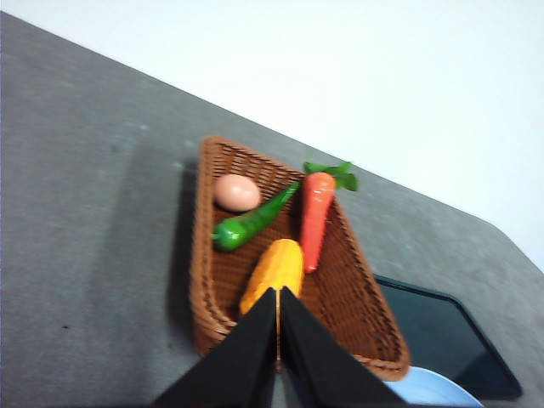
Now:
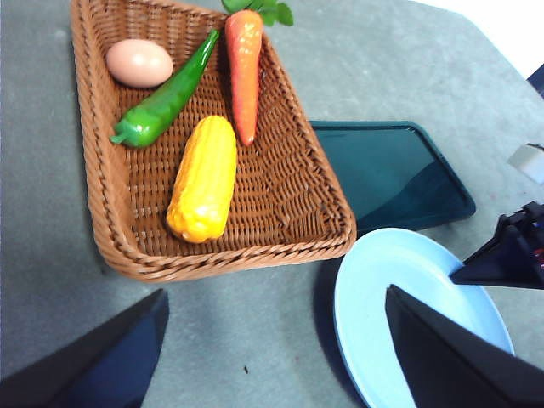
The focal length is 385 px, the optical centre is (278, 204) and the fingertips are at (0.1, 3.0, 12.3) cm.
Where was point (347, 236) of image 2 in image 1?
[401, 363]
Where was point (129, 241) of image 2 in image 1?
[217, 306]
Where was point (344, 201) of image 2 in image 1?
[398, 331]
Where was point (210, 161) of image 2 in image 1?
[283, 267]
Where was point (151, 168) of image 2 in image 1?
[227, 270]
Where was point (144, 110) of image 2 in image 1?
[236, 221]
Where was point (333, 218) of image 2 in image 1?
[387, 346]
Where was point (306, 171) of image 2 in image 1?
[361, 301]
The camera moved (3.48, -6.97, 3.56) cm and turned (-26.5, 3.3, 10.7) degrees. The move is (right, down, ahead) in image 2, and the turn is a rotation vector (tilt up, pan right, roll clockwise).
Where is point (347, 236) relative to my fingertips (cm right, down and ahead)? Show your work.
Same point in image 1: (401, 363)
Lens distortion: small
With the camera's turn undone = (401, 363) rotated by (26.5, -3.3, -10.7) degrees = (379, 155)
Disparity in y = 155 − 236 = -81 px
Pixels from centre = 155 − 204 = -49 px
Depth = (focal length × move down − pixels from centre × move ahead) / disparity = (385 × (-6.97) − (-49) × 3.56) / (-81) = (-2683.45 − (-174.44)) / (-81) = -2509.01 / (-81) = 31.0 cm
Right of the camera = (x − centre x) × depth / focal length = (347 − 278) × 31.0 / 385 = 5.6 cm
Down from the camera = (y − centre y) × depth / focal length = (236 − 204) × 31.0 / 385 = 2.6 cm
From the fingertips = (right, down, depth) − fingertips = (5.6, 2.6, 31.0) − (0.1, 3.0, 12.3) = (5.5, -0.4, 18.7) cm
If I closed now, would that point be between the fingertips? no
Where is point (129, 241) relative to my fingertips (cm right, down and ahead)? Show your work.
Same point in image 1: (217, 306)
Lens distortion: small
With the camera's turn undone = (217, 306) rotated by (26.5, -3.3, -10.7) degrees = (198, 137)
Disparity in y = 137 − 241 = -104 px
Pixels from centre = 137 − 204 = -67 px
Depth = (focal length × move down − pixels from centre × move ahead) / disparity = (385 × (-6.97) − (-67) × 3.56) / (-104) = (-2683.45 − (-238.52)) / (-104) = -2444.93 / (-104) = 23.5 cm
Right of the camera = (x − centre x) × depth / focal length = (129 − 278) × 23.5 / 385 = -9.1 cm
Down from the camera = (y − centre y) × depth / focal length = (241 − 204) × 23.5 / 385 = 2.3 cm
From the fingertips = (right, down, depth) − fingertips = (-9.1, 2.3, 23.5) − (0.1, 3.0, 12.3) = (-9.2, -0.7, 11.2) cm
If I closed now, would that point be between the fingertips? no
